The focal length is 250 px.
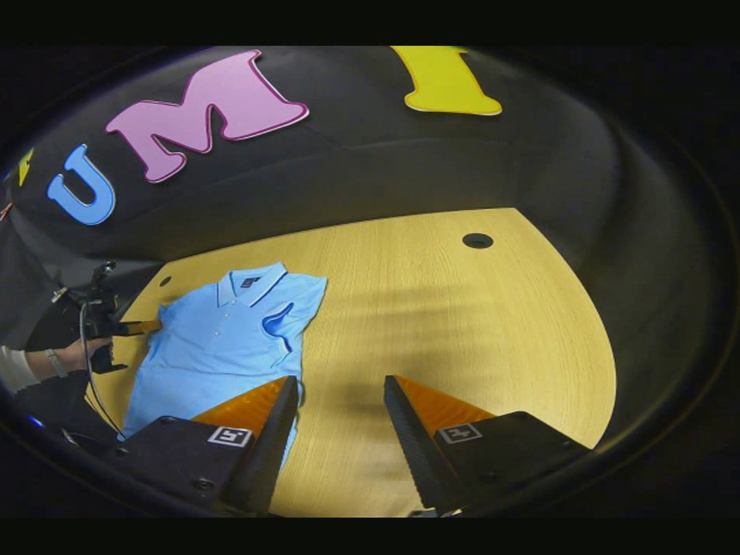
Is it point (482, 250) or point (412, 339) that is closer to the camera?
point (412, 339)

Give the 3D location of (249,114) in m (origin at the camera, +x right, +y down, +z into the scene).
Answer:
(-0.194, -0.327, 0.299)

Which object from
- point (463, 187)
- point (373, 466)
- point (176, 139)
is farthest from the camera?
point (463, 187)

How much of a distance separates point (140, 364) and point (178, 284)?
1.053 feet

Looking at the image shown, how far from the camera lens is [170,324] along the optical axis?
0.442 metres

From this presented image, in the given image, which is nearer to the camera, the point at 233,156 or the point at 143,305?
the point at 233,156

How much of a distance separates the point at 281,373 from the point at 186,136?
20.59 inches

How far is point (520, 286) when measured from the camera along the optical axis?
0.356 m

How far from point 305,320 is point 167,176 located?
0.482 metres

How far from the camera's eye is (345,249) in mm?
523

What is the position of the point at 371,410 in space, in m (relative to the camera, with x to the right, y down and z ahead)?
(0.008, 0.183, 0.260)

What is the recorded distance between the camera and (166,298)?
546mm

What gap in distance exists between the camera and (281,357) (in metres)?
0.338

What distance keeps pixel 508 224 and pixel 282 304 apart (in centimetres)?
51.7

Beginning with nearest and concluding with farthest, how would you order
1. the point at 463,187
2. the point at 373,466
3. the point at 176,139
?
1. the point at 373,466
2. the point at 176,139
3. the point at 463,187

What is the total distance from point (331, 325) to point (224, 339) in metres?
0.218

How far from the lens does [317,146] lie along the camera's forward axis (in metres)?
0.394

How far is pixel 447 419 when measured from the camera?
88 millimetres

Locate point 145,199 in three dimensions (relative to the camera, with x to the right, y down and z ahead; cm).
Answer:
(-56.0, -23.9, 39.8)

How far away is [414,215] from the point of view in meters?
0.577

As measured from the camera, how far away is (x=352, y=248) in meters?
0.520

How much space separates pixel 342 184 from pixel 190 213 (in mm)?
405

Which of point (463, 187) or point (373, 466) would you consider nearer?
point (373, 466)
